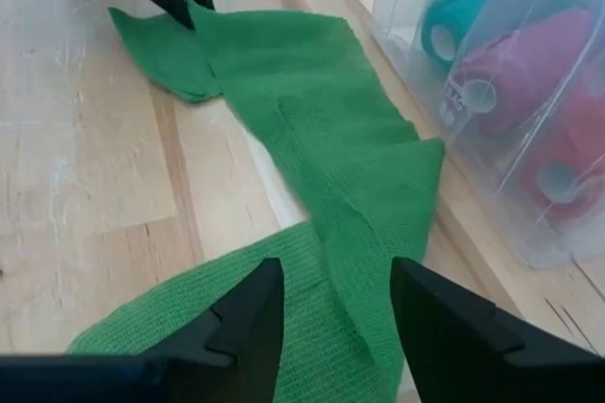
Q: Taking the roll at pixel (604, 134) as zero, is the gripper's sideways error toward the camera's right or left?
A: left
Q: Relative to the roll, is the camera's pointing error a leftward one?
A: yes
